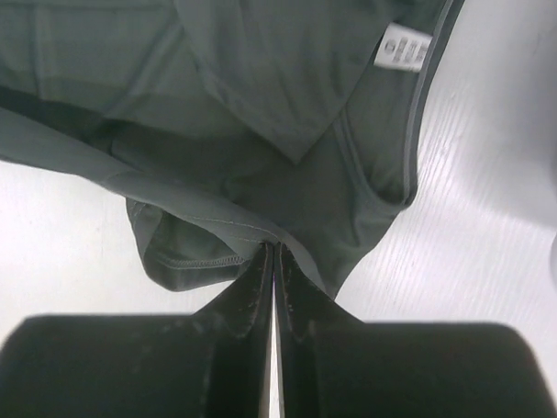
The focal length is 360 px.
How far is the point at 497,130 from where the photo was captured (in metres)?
0.244

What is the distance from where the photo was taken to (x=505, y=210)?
0.257 metres

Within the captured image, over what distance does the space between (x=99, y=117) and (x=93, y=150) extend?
29 millimetres

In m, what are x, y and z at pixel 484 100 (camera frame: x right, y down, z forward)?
(0.139, -0.073, 0.241)

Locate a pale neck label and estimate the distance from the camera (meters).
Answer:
[402, 48], 0.237 meters

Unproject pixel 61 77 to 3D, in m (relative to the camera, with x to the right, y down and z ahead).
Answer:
(-0.188, -0.114, 0.307)

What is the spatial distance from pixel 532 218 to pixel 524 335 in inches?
4.04

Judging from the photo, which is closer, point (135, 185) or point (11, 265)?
point (135, 185)

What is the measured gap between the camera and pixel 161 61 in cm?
28.2

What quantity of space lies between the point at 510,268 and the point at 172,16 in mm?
318

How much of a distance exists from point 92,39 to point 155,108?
75 millimetres

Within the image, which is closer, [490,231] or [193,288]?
[490,231]

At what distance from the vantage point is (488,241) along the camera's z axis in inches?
10.46

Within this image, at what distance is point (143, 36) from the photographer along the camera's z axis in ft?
0.918

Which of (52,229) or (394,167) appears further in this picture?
(52,229)

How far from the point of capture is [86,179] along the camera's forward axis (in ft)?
1.076

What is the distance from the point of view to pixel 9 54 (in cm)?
31.2

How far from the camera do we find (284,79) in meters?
0.261

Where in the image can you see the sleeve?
(256, 231)
